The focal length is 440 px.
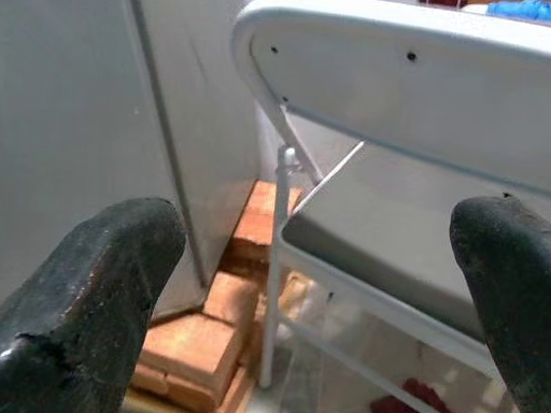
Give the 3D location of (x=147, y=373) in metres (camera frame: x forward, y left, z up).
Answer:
(0.799, 0.233, -0.304)

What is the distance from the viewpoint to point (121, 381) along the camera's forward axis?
76mm

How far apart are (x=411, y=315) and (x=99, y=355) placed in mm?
523

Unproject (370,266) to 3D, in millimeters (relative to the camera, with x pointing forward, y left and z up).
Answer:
(595, -129, -81)

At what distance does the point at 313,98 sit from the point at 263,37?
8.0 cm

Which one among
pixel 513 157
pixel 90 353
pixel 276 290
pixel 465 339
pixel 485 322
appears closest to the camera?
pixel 90 353

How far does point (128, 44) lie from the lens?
1.575 feet

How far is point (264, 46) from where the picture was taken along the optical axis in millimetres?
401

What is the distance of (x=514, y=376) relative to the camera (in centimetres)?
8.0

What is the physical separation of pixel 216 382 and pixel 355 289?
1.129 feet

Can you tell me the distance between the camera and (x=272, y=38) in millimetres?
382

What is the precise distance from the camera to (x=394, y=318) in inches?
21.59

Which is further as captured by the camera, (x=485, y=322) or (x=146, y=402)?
(x=146, y=402)

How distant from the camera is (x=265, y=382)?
2.989 feet

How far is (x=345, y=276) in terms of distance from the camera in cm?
58.5

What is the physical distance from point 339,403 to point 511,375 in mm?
884

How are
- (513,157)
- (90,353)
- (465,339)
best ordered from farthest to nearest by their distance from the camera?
1. (465,339)
2. (513,157)
3. (90,353)

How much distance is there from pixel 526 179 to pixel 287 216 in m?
0.377

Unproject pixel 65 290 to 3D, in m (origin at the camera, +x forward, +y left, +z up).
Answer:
(0.063, 0.030, -0.012)

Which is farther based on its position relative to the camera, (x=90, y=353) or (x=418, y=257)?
(x=418, y=257)

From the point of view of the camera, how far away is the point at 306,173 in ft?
2.343

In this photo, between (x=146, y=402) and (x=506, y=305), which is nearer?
(x=506, y=305)

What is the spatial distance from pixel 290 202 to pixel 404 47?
1.398 feet
